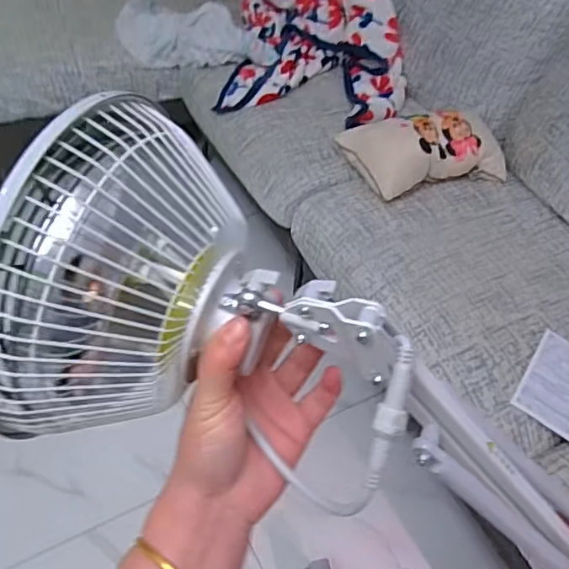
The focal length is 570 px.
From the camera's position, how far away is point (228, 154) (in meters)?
1.620

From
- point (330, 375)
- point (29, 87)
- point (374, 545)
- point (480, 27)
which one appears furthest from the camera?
point (29, 87)

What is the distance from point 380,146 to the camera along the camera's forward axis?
4.314 feet

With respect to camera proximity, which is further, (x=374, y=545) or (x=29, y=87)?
(x=29, y=87)

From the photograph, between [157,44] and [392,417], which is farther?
[157,44]

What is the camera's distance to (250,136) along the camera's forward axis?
1553 millimetres

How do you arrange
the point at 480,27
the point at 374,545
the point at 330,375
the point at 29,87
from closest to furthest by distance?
the point at 330,375 → the point at 374,545 → the point at 480,27 → the point at 29,87

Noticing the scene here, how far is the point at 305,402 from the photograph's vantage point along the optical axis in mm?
341

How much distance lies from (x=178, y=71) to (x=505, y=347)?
128.3cm

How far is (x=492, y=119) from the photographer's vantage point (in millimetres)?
1527

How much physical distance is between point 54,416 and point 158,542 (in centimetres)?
8.4

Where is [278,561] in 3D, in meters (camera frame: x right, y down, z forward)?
(-0.014, 0.621, 1.282)

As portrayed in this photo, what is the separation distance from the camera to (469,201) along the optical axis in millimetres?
1406

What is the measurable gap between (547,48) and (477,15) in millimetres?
201

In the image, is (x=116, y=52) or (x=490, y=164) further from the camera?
(x=116, y=52)

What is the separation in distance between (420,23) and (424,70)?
12.6 cm

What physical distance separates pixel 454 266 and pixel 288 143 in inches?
21.25

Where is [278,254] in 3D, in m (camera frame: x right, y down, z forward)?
(-0.019, -0.089, 1.711)

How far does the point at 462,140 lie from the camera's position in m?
1.406

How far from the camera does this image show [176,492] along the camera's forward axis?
0.985 ft

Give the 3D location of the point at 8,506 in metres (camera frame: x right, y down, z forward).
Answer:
(-0.648, 0.522, 1.347)

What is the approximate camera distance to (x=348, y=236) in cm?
131.7

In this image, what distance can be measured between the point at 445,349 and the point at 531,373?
165 mm
